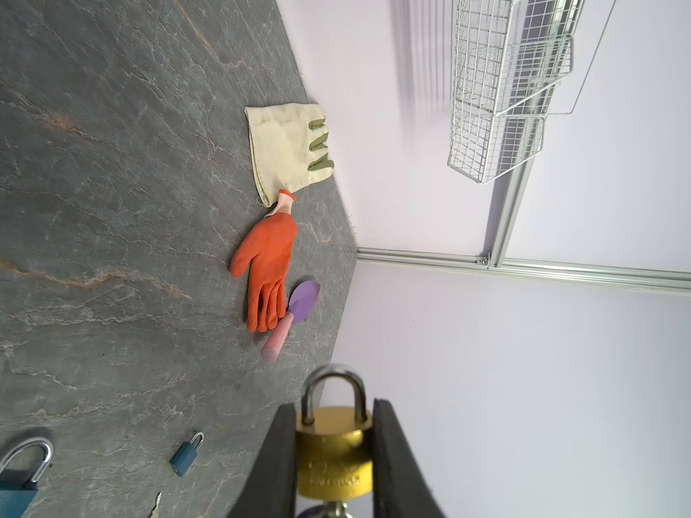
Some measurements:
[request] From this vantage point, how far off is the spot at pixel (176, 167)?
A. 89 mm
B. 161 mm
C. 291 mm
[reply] C
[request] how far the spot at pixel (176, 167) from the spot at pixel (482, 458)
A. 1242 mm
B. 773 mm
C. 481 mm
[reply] B
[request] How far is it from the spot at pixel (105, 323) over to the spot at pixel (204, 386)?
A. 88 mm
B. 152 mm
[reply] B
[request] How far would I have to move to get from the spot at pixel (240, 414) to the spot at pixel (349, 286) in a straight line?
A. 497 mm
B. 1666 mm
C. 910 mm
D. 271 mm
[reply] A
